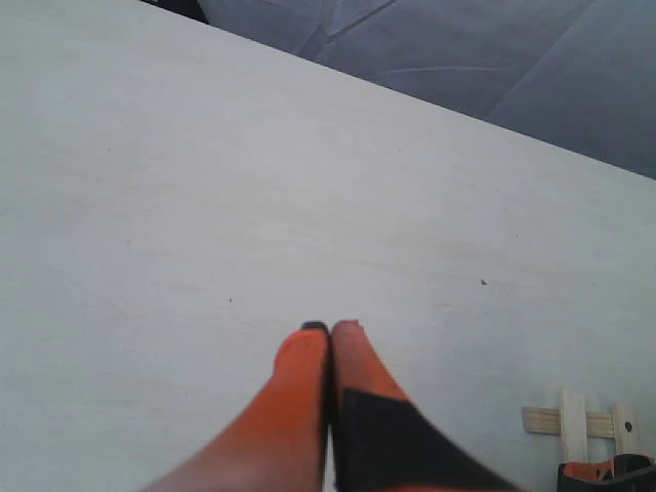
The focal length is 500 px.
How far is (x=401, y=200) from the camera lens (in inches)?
18.05

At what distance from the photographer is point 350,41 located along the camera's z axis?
2.157 feet

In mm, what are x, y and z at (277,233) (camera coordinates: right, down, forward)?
(-39, 8, 396)

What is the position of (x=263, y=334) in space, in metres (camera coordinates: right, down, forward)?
(-0.044, 0.078, 0.355)

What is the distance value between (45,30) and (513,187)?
1.470 ft

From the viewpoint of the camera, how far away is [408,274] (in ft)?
1.388

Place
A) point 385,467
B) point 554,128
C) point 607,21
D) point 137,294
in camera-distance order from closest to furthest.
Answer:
point 385,467 → point 137,294 → point 607,21 → point 554,128

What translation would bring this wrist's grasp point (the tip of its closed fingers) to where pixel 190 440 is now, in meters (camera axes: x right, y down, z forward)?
(-0.084, 0.100, 0.189)

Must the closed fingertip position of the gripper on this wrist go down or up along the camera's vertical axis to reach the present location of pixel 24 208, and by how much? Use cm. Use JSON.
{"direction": "up", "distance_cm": 4.2}

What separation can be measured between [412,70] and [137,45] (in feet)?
1.228

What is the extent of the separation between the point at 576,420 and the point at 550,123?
452 mm

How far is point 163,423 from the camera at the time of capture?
0.308m

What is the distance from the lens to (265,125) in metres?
0.444

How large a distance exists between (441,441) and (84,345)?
29.4 cm

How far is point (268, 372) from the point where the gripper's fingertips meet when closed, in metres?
0.238

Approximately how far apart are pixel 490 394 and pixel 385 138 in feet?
0.802

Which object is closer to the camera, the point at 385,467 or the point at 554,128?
the point at 385,467

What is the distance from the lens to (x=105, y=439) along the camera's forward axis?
0.293m

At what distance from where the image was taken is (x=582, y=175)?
0.573 m

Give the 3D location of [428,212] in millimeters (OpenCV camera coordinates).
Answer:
(94, -10, 464)

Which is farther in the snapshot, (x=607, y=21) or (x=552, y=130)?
(x=552, y=130)

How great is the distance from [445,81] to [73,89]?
47.3cm

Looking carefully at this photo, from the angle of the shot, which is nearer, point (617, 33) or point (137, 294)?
point (137, 294)

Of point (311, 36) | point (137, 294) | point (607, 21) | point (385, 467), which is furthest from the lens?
point (311, 36)

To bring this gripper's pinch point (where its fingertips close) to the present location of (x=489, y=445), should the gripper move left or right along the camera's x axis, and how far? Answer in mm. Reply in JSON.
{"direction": "right", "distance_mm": 119}

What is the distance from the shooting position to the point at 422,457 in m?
0.066

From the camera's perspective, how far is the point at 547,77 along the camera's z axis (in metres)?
0.659
